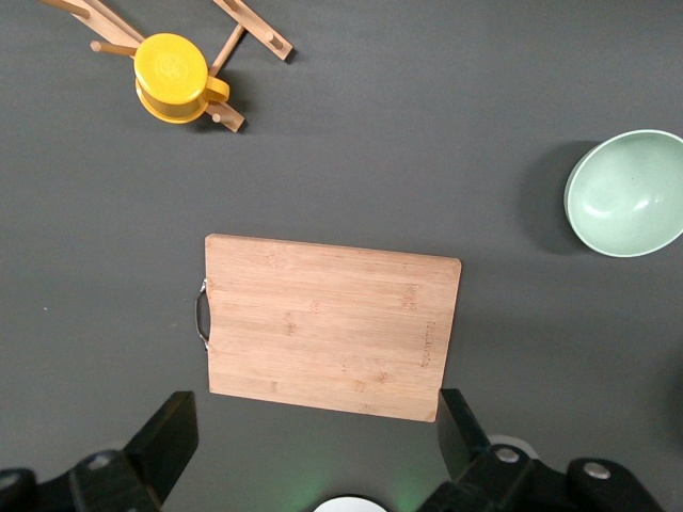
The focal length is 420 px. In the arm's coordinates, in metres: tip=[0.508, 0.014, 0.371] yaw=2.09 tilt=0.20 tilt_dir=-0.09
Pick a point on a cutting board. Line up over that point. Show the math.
Cutting board: pixel (321, 325)
Where the gripper would land: (370, 234)
Gap right in the picture ≈ -0.067 m
Gap up in the picture ≈ -0.123 m
Picture right, in the arm's axes = (cos(yaw), sin(yaw)) = (cos(2.09), sin(2.09)) = (-0.496, 0.868)
Picture up, in the arm's axes = (-sin(yaw), cos(yaw)) = (-0.868, -0.496)
Move = gap right · picture right + gap up · picture up = -0.067 · (-0.496, 0.868) + (-0.123) · (-0.868, -0.496) = (0.140, 0.003) m
New position = tip + move = (0.508, 0.014) + (0.140, 0.003) = (0.648, 0.017) m
Length of the move = √(0.140² + 0.003²) = 0.140 m
Lined up already (within 0.02 m)? 0.140 ≥ 0.02, so no
